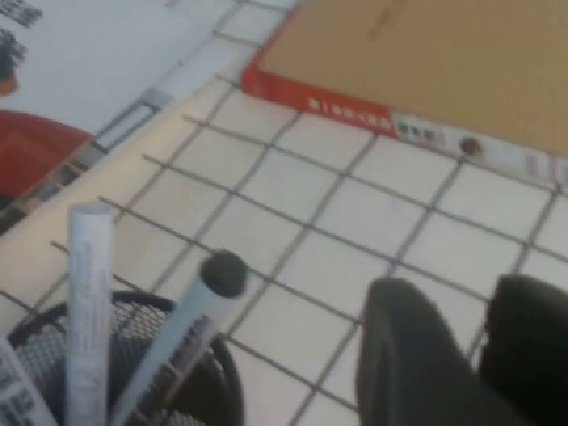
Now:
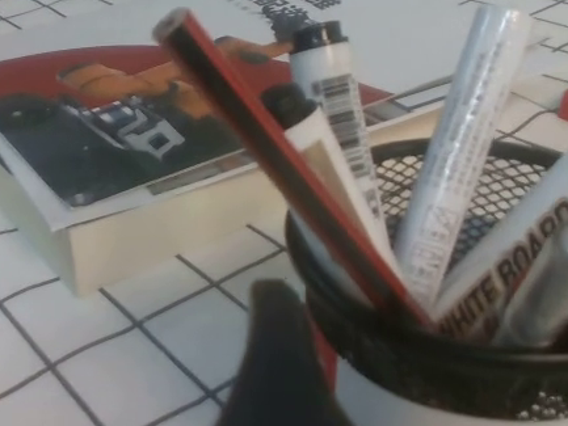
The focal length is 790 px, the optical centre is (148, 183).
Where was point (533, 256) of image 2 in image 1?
[161, 396]
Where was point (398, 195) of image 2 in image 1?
[64, 343]
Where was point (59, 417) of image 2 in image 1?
out of view
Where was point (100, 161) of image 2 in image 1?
out of view
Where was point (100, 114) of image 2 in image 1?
out of view
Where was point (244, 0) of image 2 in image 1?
out of view
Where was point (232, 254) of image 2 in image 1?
out of view
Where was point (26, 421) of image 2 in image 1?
out of view
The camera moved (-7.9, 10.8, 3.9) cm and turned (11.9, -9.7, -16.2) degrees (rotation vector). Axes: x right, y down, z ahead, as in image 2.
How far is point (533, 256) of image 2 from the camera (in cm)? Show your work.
In image 1: (161, 396)
Lens distortion: small
With the camera's turn undone = (161, 396) rotated by (-11.9, 9.7, 16.2) degrees = (211, 601)
Parallax in y = 601 - 256 = 345 px
Pixels from centre = 601 - 183 = 418 px
Depth = (focal length × move down - pixels from centre × move ahead) / parallax = (790 × 10.8 - 418 × 3.9) / 345 = (8532 - 1630.2) / 345 = 6901.8 / 345 = 20.0 cm
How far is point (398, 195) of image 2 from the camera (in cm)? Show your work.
In image 1: (64, 343)
Lens distortion: small
With the camera's turn undone = (64, 343) rotated by (-11.9, 9.7, 16.2) degrees = (128, 507)
Parallax in y = 507 - 195 = 312 px
Pixels from centre = 507 - 183 = 324 px
Depth = (focal length × move down - pixels from centre × move ahead) / parallax = (790 × 10.8 - 324 × 3.9) / 312 = (8532 - 1263.6) / 312 = 7268.4 / 312 = 23.3 cm
